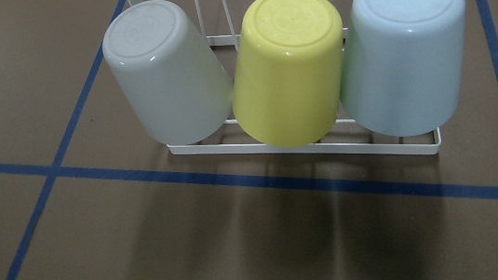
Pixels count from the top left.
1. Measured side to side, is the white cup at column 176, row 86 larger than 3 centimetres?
Yes.
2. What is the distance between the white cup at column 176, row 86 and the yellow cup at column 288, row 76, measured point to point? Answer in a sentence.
It comes to 6.8 centimetres.
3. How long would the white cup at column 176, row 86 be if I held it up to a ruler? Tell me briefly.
10.0 centimetres or so.
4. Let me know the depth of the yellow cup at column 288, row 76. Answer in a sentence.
The yellow cup at column 288, row 76 sits about 24.6 centimetres away.
